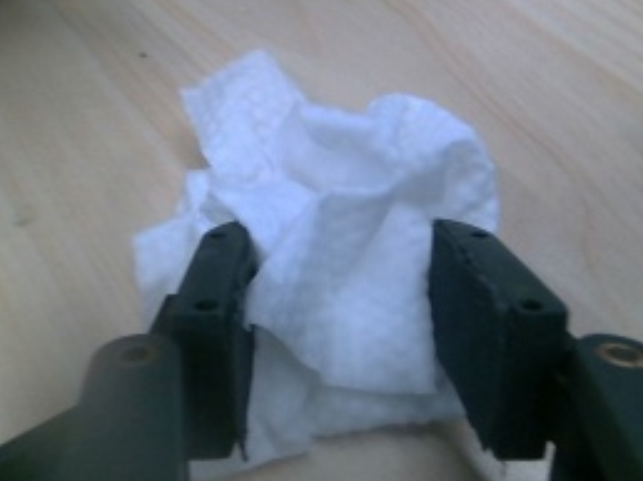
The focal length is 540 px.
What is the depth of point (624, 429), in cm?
5.3
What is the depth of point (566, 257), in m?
0.118
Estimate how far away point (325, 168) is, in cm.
10.4
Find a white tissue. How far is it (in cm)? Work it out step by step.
Position in the image: (337, 180)
Edges: (272, 457), (339, 109)
Span in the image = sqrt((339 - 272)^2 + (457 - 109)^2) = 354 px
Physical span ≈ 6.6 cm
Depth = focal length * physical span / span in the image = 540 * 6.6 / 354 = 10.1 cm
